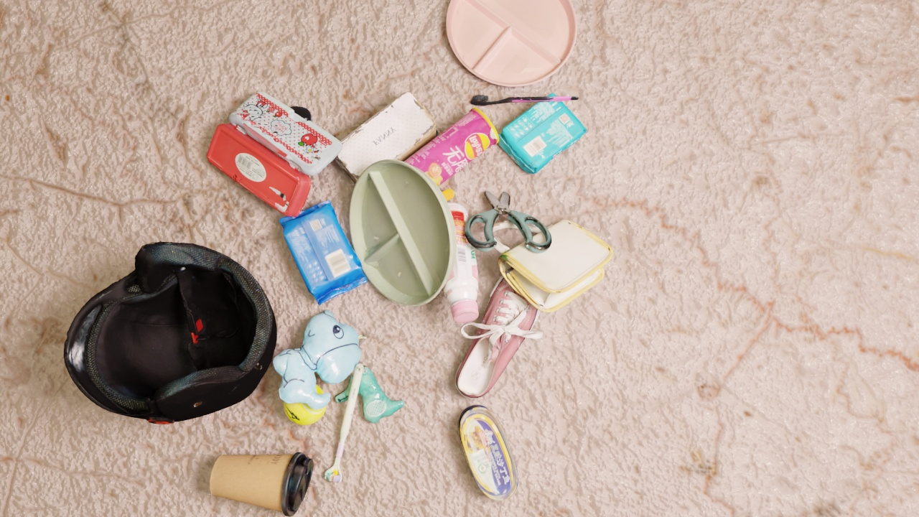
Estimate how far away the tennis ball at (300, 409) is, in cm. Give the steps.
Endpoints: (284, 412), (323, 390)
Real size ≈ 6.9 cm
Size in the image = √((323 - 284)² + (412 - 390)²) = 45 px
Focal length ≈ 660 px
Distance from the camera = focal length · real size / size in the image = 660 · 6.9 / 45 = 101.2 cm
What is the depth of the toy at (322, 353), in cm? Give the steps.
Endpoints: (344, 323), (284, 402)
Real size ≈ 15.4 cm
Size in the image = √((344 - 284)² + (402 - 323)²) = 99 px
Distance from the camera = focal length · real size / size in the image = 660 · 15.4 / 99 = 102.7 cm
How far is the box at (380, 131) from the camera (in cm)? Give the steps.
Endpoints: (344, 170), (426, 109)
Real size ≈ 17.0 cm
Size in the image = √((426 - 344)² + (170 - 109)²) = 102 px
Distance from the camera = focal length · real size / size in the image = 660 · 17.0 / 102 = 110.0 cm
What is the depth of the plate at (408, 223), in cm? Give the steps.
Endpoints: (401, 161), (401, 304)
Real size ≈ 22.1 cm
Size in the image = 304 - 161 = 143 px
Distance from the camera = focal length · real size / size in the image = 660 · 22.1 / 143 = 102.0 cm
